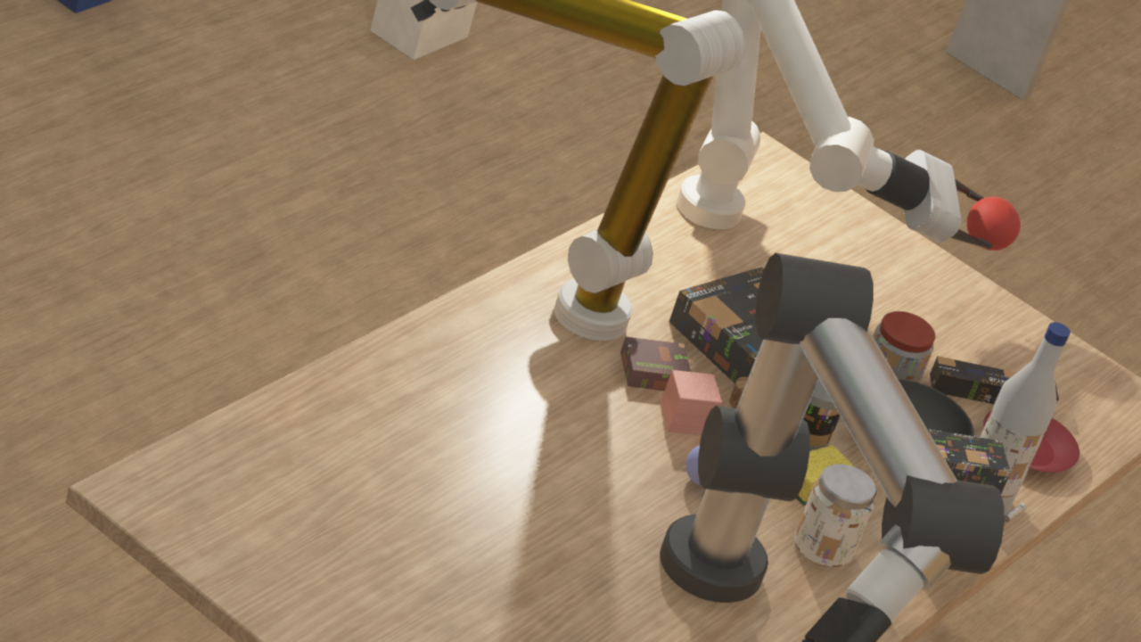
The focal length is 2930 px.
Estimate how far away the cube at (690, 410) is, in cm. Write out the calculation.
True size ≈ 8.0 cm
Endpoints: (688, 432), (694, 373)
Apparent size = √((694 - 688)² + (432 - 373)²) = 59 px
Distance = focal length · true size / apparent size = 2930 · 8.0 / 59 = 397.3 cm
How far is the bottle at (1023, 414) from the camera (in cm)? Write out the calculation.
True size ≈ 7.3 cm
Endpoints: (996, 402), (1047, 425)
Apparent size = √((1047 - 996)² + (425 - 402)²) = 56 px
Distance = focal length · true size / apparent size = 2930 · 7.3 / 56 = 381.9 cm
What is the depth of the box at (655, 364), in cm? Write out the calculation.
True size ≈ 9.5 cm
Endpoints: (622, 360), (690, 369)
Apparent size = √((690 - 622)² + (369 - 360)²) = 69 px
Distance = focal length · true size / apparent size = 2930 · 9.5 / 69 = 403.4 cm
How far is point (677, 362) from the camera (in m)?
4.014
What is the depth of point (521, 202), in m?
5.880
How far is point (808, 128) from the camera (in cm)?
411.3
